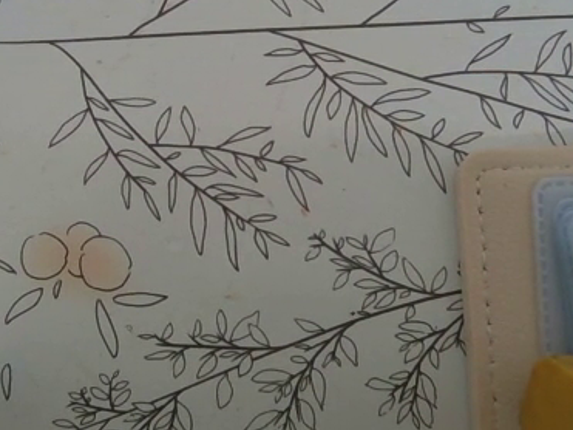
Query: How far apart, point to point, are the spot at 533,418 and the spot at 303,424?
[A] 1.2 centimetres [B] 2.4 centimetres [C] 1.7 centimetres [D] 3.5 centimetres
Result: D
Query: How far does the spot at 382,50 sit from the spot at 98,418?
[A] 7.9 centimetres [B] 11.6 centimetres
Result: A
Query: Give me the range from the camera to the spot at 98,418.
[A] 5.7 centimetres [B] 10.2 centimetres
Result: B
Query: How far off is the spot at 501,0 from whoever took this picture?
[A] 5.0 centimetres [B] 22.6 centimetres [C] 10.6 centimetres
Result: C
Query: How far off is the spot at 533,418 from whoever took this picture?
[A] 2.5 centimetres [B] 9.9 centimetres [C] 19.5 centimetres [D] 5.0 centimetres
Result: B
